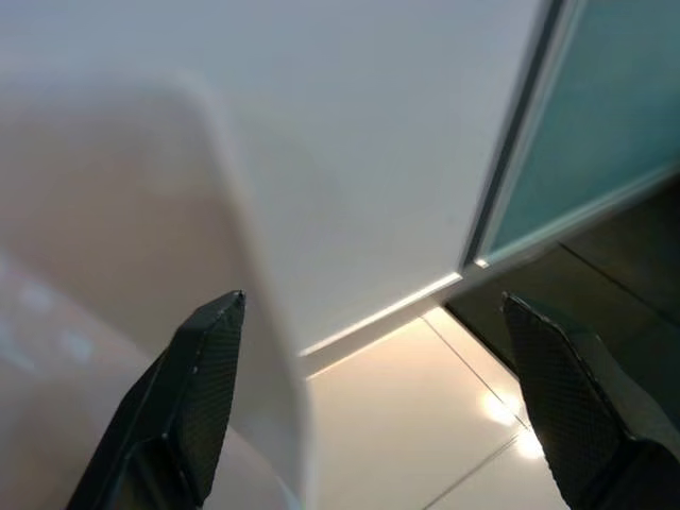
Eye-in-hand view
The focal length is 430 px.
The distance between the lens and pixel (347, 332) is 39.3 in.
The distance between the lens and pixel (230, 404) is 3.8 in.
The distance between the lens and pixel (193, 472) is 2.9 in.
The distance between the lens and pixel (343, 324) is 38.5 in.
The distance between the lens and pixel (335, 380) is 38.4 in.
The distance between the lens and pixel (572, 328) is 3.4 in.
